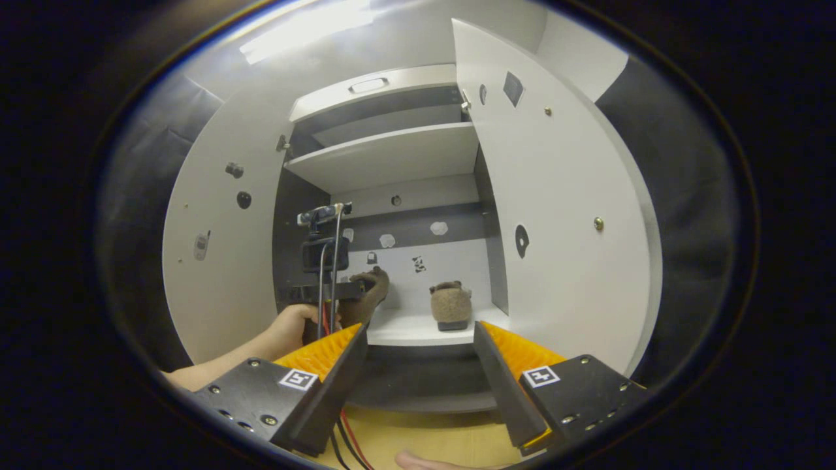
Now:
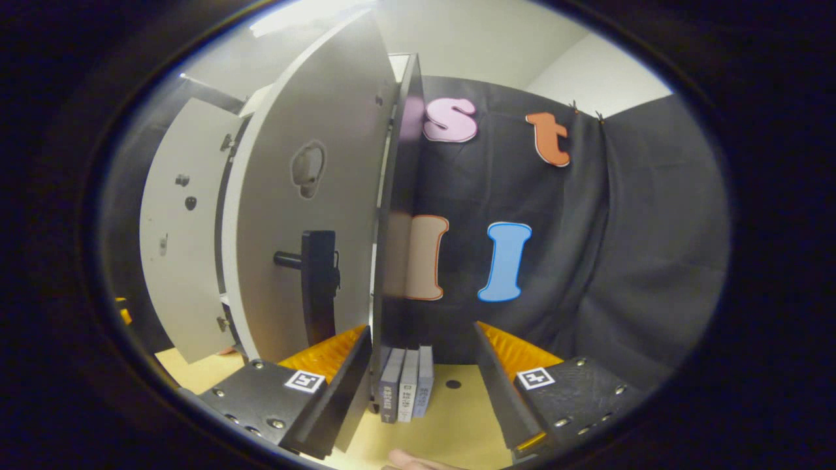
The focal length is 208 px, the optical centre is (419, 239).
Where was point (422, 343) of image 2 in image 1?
hidden
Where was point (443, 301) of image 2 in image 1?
hidden
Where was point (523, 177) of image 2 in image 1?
hidden
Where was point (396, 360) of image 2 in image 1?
hidden
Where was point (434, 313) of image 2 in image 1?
hidden
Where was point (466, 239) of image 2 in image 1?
hidden
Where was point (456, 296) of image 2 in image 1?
hidden
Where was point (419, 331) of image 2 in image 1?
hidden
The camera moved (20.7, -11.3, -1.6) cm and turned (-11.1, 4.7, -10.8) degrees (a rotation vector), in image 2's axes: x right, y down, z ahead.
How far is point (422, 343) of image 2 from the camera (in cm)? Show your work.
Match in image 1: hidden, so can't triangulate
Depth ≈ 71.6 cm
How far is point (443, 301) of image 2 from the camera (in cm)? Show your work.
Match in image 1: hidden, so can't triangulate
Depth ≈ 69.4 cm
